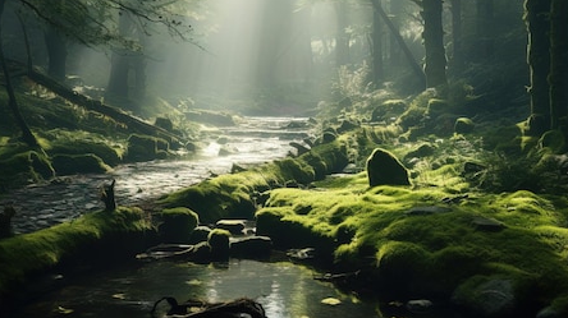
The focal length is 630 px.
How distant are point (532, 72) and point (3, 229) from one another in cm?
1498

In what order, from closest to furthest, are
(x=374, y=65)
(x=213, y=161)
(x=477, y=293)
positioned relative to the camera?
(x=477, y=293) → (x=213, y=161) → (x=374, y=65)

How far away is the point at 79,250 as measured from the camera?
35.3ft

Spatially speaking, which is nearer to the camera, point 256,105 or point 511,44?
point 511,44

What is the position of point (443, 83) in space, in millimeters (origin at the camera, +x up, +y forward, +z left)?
(3540, 29867, -7450)

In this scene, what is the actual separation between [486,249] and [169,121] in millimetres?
24598

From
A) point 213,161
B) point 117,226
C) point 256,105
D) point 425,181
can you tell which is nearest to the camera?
point 117,226

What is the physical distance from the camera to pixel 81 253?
10.8 m

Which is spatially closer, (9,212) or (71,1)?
(9,212)

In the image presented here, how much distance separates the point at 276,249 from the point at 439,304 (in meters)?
4.34

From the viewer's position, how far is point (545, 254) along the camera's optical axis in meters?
9.10

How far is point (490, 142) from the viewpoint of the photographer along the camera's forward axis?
63.6ft

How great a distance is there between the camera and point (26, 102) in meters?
26.5

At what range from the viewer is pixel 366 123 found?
1218 inches

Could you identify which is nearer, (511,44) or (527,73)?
(527,73)

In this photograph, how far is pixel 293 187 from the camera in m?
17.6

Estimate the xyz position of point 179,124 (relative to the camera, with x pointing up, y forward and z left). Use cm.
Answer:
(197, 3590, 595)

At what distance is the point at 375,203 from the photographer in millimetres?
12918

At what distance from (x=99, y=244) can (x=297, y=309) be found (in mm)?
4141

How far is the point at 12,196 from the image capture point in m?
16.1

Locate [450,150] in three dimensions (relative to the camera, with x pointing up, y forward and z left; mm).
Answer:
(275, 19352, -5047)

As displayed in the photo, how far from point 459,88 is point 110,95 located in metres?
20.3

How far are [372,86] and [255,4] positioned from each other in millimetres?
30023
